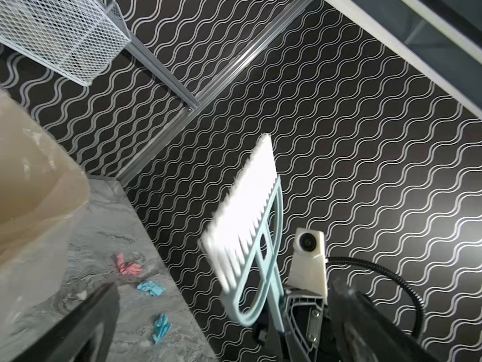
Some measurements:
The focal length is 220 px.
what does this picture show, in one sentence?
A gripper with a brush over a grey marbled surface with small coloured bits on it, in front of dark wavy-patterned panels.
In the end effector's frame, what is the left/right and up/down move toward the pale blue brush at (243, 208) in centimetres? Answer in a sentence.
Centering the claw on the pale blue brush at (243, 208) means moving it 1.2 cm right and 1.3 cm up.
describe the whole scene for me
A tilted wrist-camera view shows a grey marbled surface against dark panels with a white wavy line pattern. A pale blue brush with white bristles is in the gripper, and a few small red and blue bits lie on the surface. There's a translucent beige container at the left and a white mesh basket at the top left.
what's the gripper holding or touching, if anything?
a pale blue brush with white bristles
